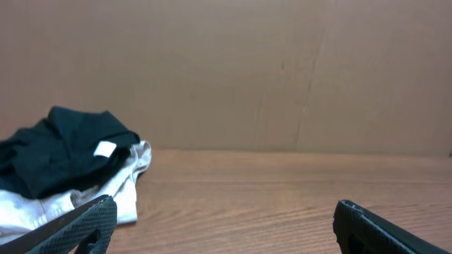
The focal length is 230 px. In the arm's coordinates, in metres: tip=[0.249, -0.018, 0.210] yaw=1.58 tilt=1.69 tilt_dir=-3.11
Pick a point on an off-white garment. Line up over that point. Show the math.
Off-white garment: pixel (25, 214)
Where the gripper would land: below the image
Offset right in the image ≈ -0.243 m
Offset up in the image ≈ 0.165 m
Image right, in the arm's axes = (cos(yaw), sin(yaw)) = (cos(1.58), sin(1.58)) = (-0.009, 1.000)
Image up, in the arm's axes = (-sin(yaw), cos(yaw)) = (-1.000, -0.009)
Move = offset right · image right + offset up · image up = -0.243 · (-0.009, 1.000) + 0.165 · (-1.000, -0.009) = (-0.163, -0.244) m
New position = tip + move = (0.249, -0.018) + (-0.163, -0.244) = (0.086, -0.262) m
Length of the move = √((-0.163)² + (-0.244)²) = 0.293 m
Lined up before the move (within 0.02 m)? 0.293 ≥ 0.02, so no
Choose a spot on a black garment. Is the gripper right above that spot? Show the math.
Black garment: pixel (51, 165)
Where the gripper would land: below the image
Offset right in the image ≈ -0.232 m
Offset up in the image ≈ 0.202 m
Image right, in the arm's axes = (cos(yaw), sin(yaw)) = (cos(1.58), sin(1.58)) = (-0.009, 1.000)
Image up, in the arm's axes = (-sin(yaw), cos(yaw)) = (-1.000, -0.009)
Move = offset right · image right + offset up · image up = -0.232 · (-0.009, 1.000) + 0.202 · (-1.000, -0.009) = (-0.200, -0.234) m
New position = tip + move = (0.249, -0.018) + (-0.200, -0.234) = (0.049, -0.252) m
Length of the move = √((-0.200)² + (-0.234)²) = 0.308 m
Lined up (within 0.02 m)? 0.308 ≥ 0.02, so no
